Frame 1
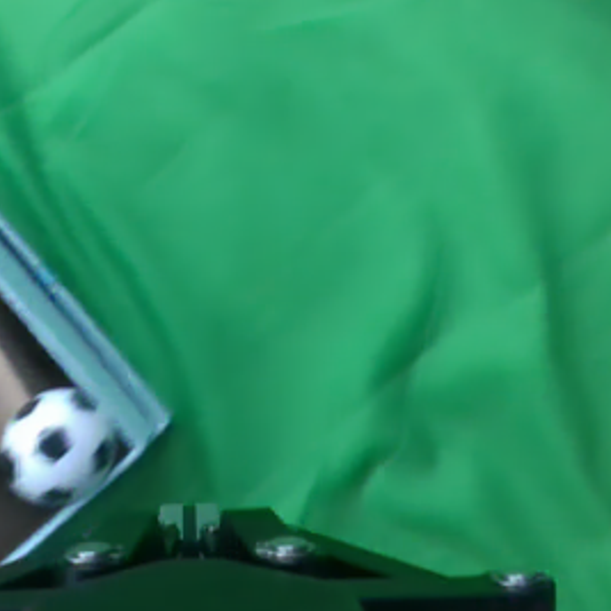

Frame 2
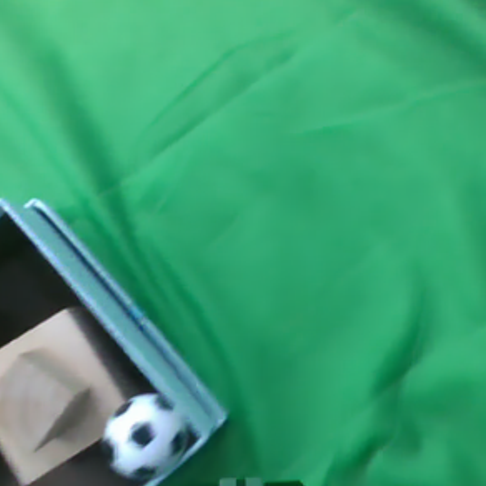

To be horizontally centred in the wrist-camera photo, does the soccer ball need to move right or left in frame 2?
right
